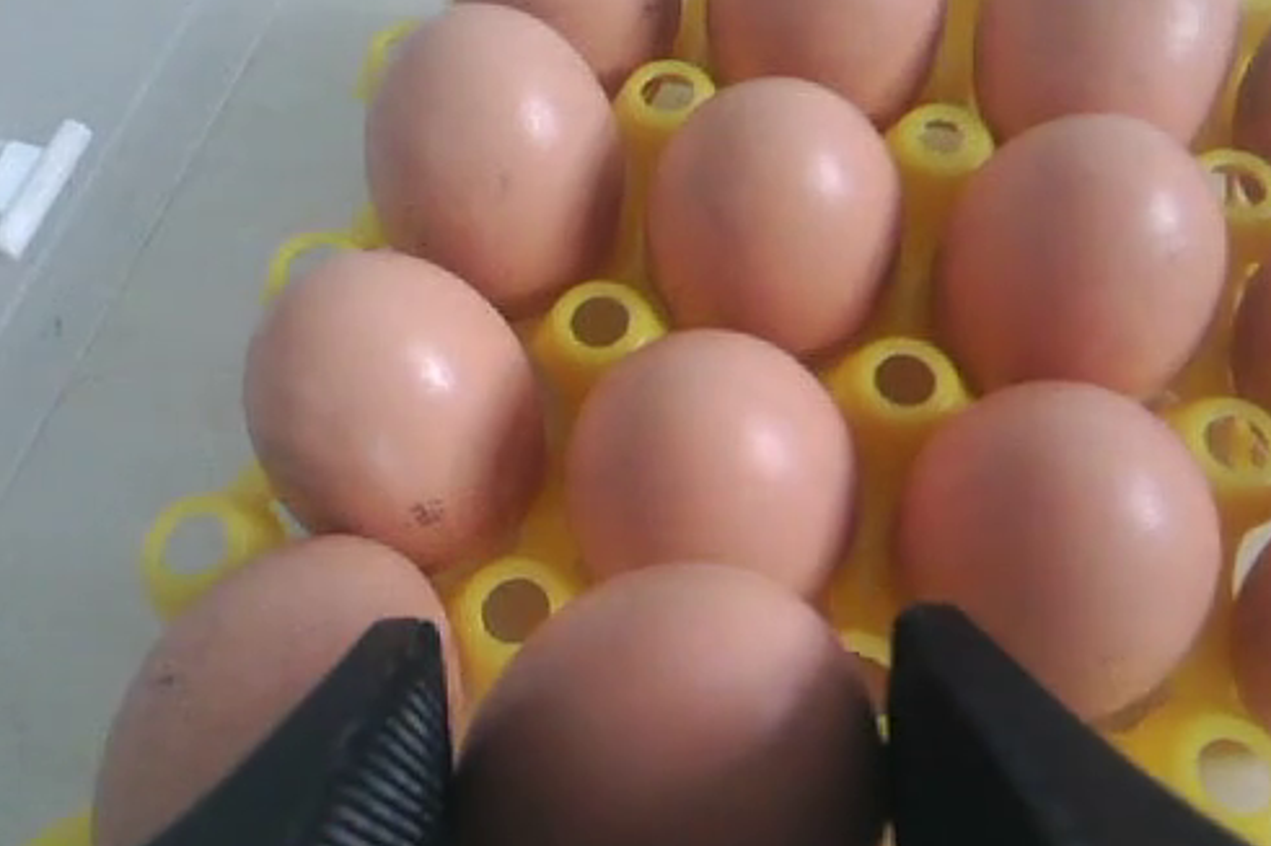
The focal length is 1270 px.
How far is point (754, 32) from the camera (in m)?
0.212
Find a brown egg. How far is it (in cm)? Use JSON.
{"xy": [666, 816], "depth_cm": 9.9}
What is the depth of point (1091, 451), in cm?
15.7
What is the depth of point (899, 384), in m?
0.192
